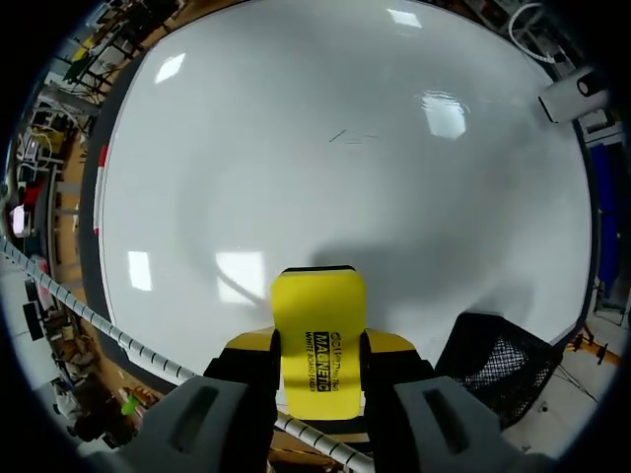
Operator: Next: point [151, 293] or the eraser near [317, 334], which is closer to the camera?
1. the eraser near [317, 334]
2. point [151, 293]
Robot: 1
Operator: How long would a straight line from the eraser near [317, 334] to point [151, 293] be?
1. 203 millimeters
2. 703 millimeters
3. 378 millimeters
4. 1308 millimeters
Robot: 1
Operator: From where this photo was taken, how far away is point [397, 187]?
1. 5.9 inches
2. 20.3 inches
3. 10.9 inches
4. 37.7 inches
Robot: 1
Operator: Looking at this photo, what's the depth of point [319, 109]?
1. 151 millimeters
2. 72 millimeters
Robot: 1
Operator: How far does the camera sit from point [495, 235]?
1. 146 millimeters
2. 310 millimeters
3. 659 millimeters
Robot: 1
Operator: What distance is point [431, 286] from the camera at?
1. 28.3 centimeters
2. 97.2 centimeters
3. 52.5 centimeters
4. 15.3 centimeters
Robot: 4
